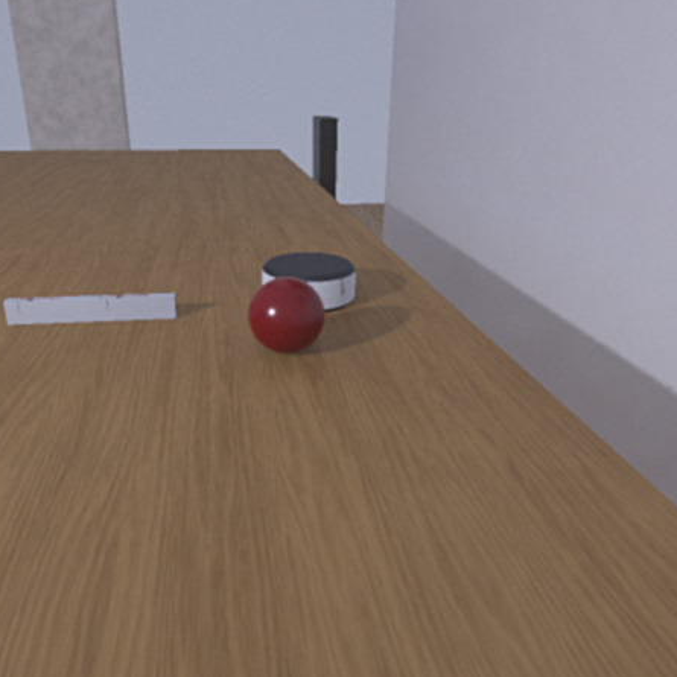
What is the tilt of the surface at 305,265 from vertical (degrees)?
90
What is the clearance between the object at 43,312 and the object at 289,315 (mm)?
89
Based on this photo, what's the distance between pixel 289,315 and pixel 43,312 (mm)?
222
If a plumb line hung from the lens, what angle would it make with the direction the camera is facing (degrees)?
67
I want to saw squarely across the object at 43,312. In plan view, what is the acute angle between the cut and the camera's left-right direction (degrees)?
79
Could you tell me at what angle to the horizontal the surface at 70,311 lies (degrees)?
90
